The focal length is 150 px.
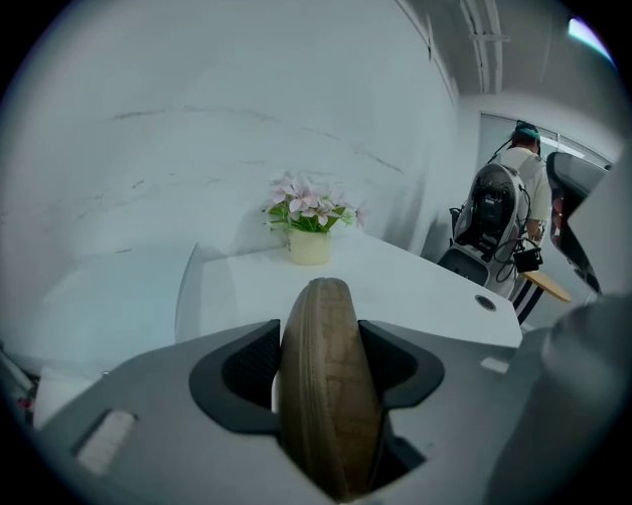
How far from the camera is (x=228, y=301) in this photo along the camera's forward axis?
22.0cm

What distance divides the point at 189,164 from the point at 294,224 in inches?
9.52

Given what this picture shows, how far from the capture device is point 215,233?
0.293 metres

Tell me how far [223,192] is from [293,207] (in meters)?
0.154

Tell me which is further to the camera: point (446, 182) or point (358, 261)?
point (446, 182)

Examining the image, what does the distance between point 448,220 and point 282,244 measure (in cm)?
248.7

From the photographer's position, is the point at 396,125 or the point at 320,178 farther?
the point at 396,125

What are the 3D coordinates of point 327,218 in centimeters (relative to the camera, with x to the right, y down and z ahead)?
(2.2, -6.3, 28.0)

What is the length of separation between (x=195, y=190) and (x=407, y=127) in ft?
2.921

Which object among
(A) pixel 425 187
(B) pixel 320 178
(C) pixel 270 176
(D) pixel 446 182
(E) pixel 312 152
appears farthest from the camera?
(D) pixel 446 182

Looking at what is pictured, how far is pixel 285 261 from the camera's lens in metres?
0.356

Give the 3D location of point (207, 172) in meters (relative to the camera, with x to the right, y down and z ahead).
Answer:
(-0.207, -0.153, 0.235)

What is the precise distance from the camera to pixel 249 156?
27.0 centimetres

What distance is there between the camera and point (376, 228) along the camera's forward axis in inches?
27.76

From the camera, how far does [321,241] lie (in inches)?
13.21

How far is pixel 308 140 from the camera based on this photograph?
328 millimetres

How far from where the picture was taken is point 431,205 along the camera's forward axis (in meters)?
1.241
